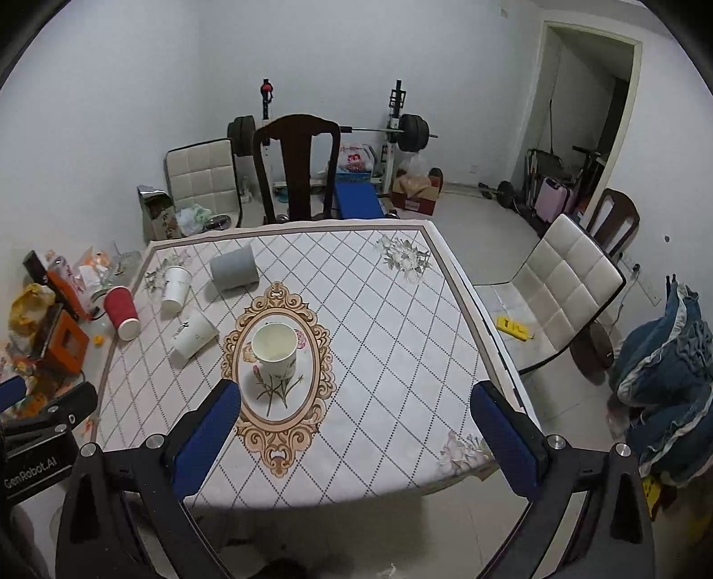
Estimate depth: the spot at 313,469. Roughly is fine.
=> The depth is 14 inches.
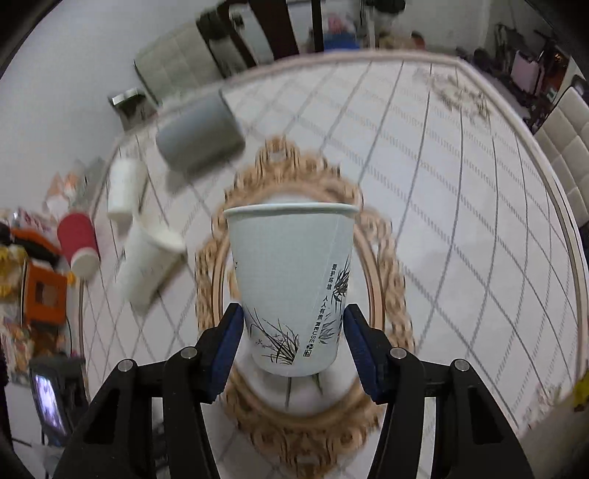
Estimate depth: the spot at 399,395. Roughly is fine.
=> The depth is 2 inches.
